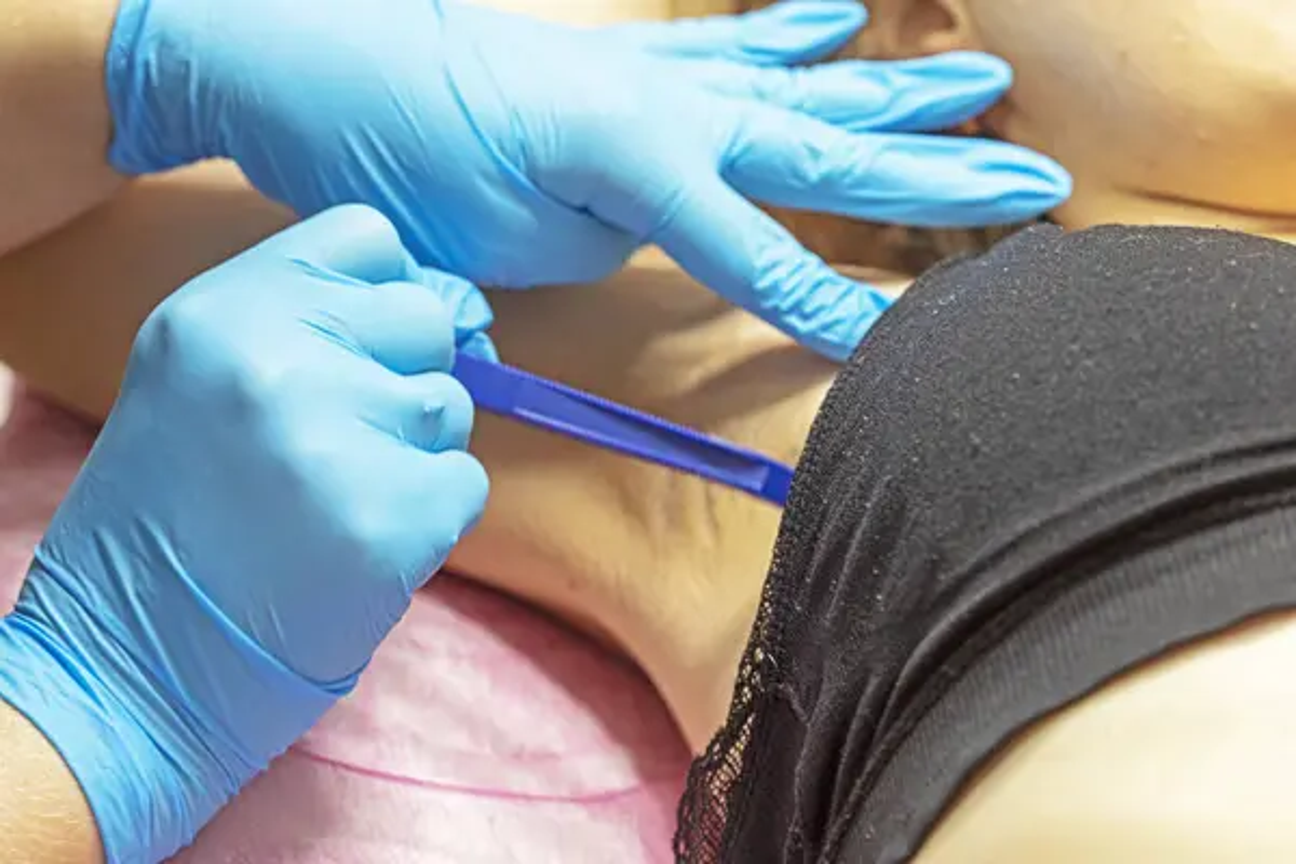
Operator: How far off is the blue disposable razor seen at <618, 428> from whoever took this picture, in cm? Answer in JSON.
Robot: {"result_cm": 48}
